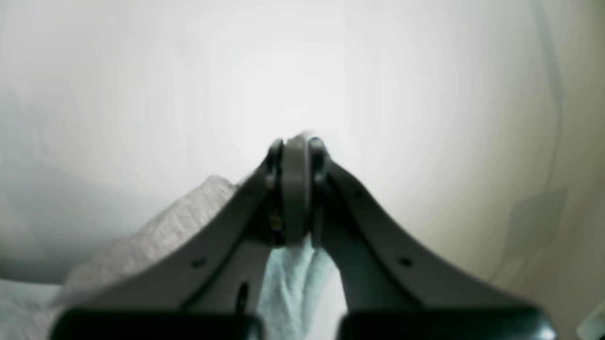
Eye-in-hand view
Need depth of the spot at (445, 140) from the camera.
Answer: 66.3 cm
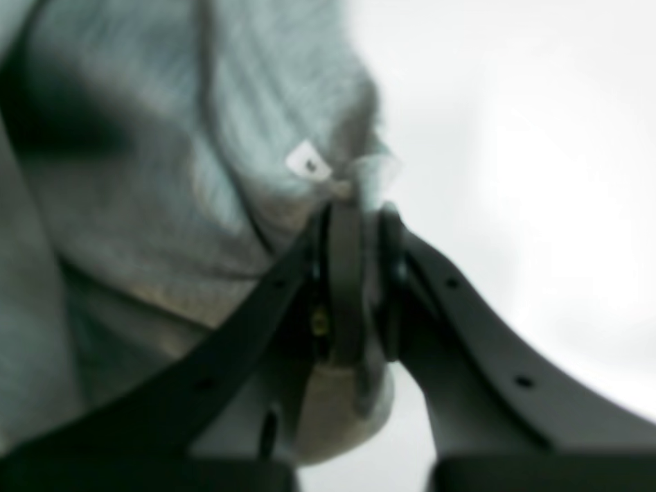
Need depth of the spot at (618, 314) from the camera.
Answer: 12.4 cm
